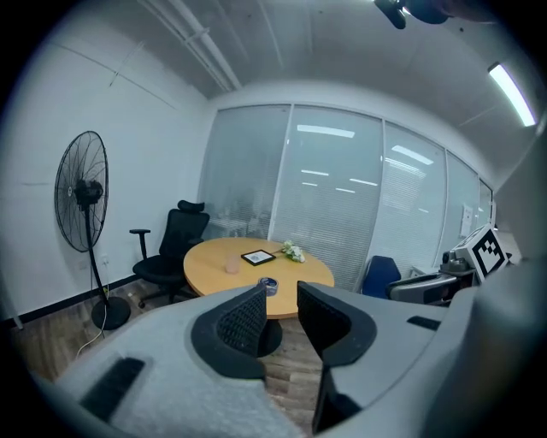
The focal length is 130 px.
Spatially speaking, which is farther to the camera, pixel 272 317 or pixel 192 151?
pixel 192 151

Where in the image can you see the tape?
(267, 285)

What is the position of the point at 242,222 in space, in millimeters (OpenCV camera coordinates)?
(-395, 41, 1474)

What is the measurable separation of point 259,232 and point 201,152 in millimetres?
1354

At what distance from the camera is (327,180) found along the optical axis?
1.23 meters

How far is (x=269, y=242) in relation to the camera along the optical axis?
1.30 m

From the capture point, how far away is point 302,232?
1.31 m

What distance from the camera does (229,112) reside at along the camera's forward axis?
1429 mm

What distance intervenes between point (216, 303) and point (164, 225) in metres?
1.79

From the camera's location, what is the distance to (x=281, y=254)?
102.4 centimetres

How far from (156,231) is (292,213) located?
1.59m

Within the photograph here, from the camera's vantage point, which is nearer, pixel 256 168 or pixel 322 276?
pixel 322 276

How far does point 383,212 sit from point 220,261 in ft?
5.00

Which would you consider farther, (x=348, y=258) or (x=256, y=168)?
(x=256, y=168)

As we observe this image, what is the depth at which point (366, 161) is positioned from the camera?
1120 millimetres

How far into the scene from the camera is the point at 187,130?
1287 mm

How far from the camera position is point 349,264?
48.15 inches

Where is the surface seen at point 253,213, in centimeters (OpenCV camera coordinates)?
(-25.7, -6.6, 143.6)
